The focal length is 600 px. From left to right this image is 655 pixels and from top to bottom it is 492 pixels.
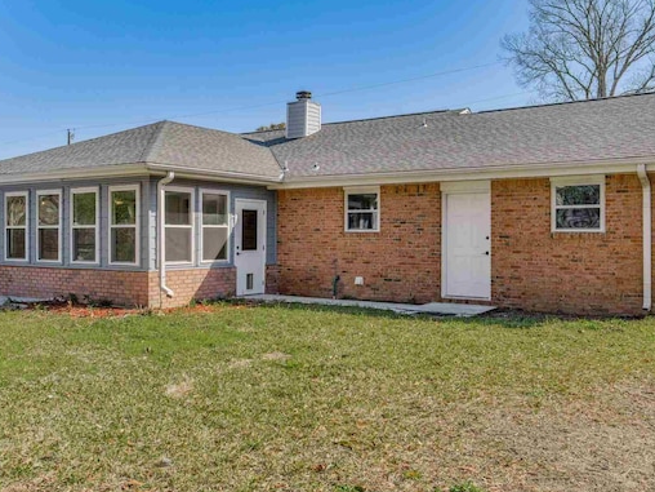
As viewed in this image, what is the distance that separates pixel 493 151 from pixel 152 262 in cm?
692

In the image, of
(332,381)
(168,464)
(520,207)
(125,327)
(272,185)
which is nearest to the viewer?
(168,464)

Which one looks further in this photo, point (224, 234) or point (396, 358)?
point (224, 234)

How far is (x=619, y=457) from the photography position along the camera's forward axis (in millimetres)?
4052

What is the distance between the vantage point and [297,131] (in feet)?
56.4

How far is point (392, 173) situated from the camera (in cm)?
1216

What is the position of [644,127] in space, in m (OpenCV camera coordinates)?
(5.89, -2.21, 11.25)

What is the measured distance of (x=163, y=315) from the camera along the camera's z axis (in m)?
10.2

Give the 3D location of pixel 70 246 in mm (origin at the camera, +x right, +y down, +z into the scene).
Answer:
(-5268, 1, 12419)

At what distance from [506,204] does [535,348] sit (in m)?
4.40

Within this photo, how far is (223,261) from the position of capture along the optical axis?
12.8m

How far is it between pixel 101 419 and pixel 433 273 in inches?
331

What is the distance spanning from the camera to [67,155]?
13263mm

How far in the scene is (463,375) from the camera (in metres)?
6.22

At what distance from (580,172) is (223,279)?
23.7 feet

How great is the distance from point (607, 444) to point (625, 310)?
6.67m

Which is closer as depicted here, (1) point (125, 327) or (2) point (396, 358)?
(2) point (396, 358)

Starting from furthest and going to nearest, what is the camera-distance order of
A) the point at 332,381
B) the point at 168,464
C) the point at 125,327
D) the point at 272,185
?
the point at 272,185 → the point at 125,327 → the point at 332,381 → the point at 168,464

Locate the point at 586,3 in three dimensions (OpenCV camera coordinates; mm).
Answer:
(12084, -11326, 28345)

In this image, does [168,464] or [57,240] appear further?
[57,240]

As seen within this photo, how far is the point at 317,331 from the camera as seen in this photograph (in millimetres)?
8780

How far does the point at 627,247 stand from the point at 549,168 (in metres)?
1.86

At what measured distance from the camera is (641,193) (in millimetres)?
10176
